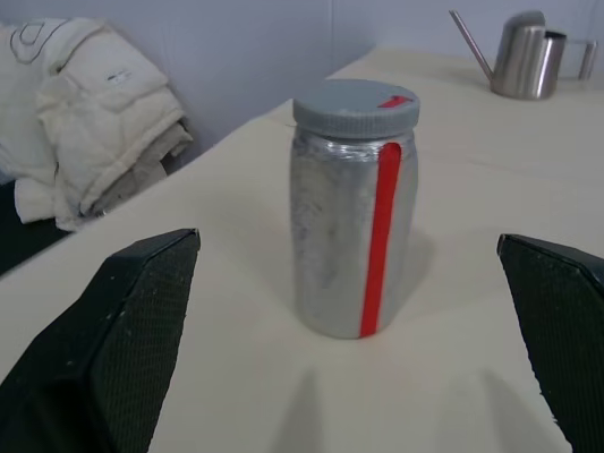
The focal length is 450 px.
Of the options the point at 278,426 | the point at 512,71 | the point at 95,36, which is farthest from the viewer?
the point at 95,36

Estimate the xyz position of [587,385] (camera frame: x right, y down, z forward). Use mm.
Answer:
(46, 26, 70)

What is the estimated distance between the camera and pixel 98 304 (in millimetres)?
68

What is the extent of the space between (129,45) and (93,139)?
21.2 centimetres

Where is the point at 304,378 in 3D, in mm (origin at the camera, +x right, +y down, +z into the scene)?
(1, 62, 182)

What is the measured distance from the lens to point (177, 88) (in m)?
0.87

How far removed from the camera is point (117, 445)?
0.212 feet

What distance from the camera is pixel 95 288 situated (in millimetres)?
71

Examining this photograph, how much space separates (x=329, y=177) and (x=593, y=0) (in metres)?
0.61

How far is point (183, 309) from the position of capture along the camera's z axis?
9.3cm

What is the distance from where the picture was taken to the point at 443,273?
0.755ft

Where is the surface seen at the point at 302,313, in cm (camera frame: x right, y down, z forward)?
(0.0, 4.0, 20.7)

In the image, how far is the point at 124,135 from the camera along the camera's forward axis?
76.8 centimetres

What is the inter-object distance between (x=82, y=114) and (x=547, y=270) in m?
0.82

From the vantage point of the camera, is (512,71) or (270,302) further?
(512,71)

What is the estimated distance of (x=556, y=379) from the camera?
0.08 meters

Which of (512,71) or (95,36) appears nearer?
(512,71)

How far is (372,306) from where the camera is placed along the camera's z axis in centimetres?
19.6

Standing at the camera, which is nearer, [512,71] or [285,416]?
[285,416]

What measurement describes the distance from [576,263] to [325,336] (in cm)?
13.7

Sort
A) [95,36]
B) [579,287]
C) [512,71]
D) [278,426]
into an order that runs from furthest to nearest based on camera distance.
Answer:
[95,36] → [512,71] → [278,426] → [579,287]

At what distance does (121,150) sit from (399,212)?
0.69 m

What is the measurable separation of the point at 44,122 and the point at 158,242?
32.63 inches
